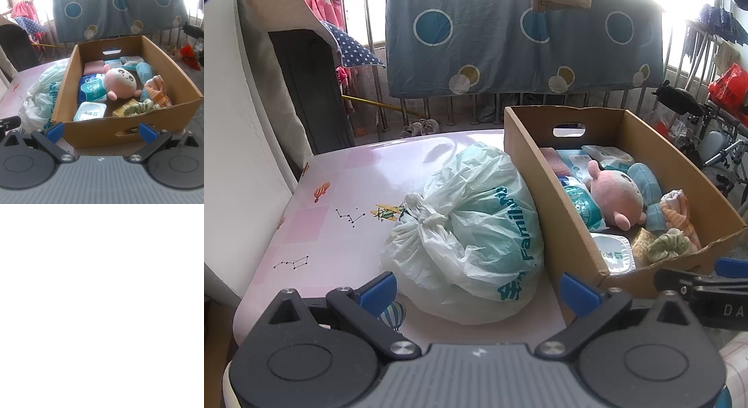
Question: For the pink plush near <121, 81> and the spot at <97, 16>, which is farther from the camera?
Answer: the spot at <97, 16>

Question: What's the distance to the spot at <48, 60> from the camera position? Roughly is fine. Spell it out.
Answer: sixty inches

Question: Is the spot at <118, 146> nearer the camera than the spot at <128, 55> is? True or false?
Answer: true

